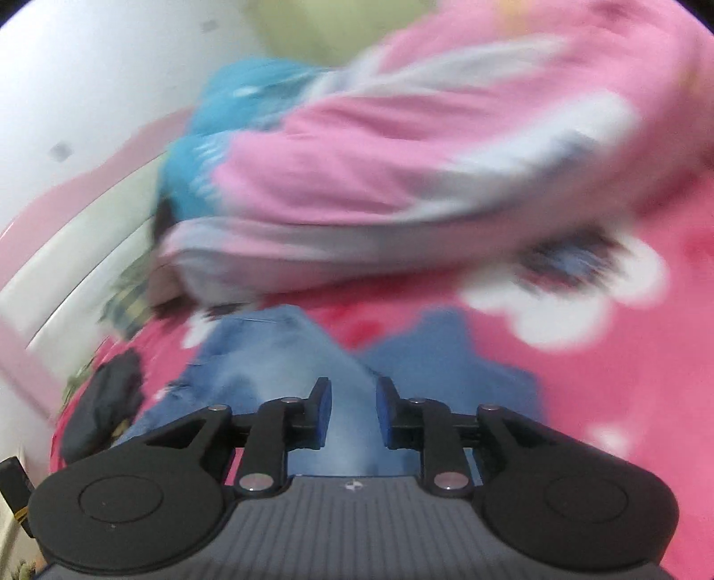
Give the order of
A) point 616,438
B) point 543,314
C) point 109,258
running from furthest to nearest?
point 109,258 > point 543,314 > point 616,438

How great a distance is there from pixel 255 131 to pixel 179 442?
1.557ft

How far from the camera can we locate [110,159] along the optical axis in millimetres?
935

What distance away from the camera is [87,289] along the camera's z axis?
2.737ft

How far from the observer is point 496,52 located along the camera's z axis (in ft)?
0.941

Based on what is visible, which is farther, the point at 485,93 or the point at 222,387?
the point at 222,387

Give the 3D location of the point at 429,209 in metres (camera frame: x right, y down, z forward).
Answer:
(0.075, -0.095, 0.314)

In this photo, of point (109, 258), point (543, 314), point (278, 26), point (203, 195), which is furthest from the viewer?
point (278, 26)

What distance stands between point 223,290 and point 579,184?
559mm

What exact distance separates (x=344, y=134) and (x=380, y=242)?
13.4 cm

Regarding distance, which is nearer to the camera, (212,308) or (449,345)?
(449,345)

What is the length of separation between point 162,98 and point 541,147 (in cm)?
161.0

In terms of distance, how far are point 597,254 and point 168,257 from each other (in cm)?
74.0

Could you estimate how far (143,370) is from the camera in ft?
1.988

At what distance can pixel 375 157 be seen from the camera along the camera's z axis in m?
0.318

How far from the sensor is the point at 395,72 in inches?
13.31

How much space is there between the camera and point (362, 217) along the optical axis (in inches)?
13.67

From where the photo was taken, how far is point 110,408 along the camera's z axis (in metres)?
0.461

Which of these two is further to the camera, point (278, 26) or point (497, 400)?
point (278, 26)

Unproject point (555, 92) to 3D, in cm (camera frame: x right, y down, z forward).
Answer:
(23.4, -24.8, 27.4)

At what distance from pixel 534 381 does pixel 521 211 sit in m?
0.176

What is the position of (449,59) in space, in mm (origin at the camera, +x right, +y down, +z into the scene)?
(116, -298, 309)

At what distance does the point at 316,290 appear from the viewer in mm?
521
